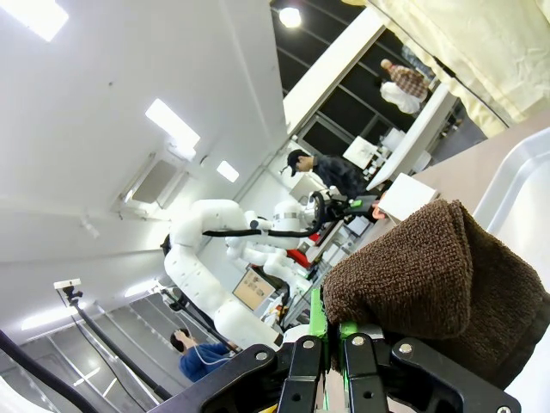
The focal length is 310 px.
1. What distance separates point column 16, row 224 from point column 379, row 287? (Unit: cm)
238 centimetres
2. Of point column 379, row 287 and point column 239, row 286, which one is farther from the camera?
point column 239, row 286
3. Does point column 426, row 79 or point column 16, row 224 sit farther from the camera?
point column 426, row 79
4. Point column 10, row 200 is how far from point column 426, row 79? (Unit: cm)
578 centimetres
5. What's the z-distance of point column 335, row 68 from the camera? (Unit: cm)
569 centimetres
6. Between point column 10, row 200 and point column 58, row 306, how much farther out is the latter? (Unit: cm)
117 centimetres
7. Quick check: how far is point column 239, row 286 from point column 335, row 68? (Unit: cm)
469 centimetres
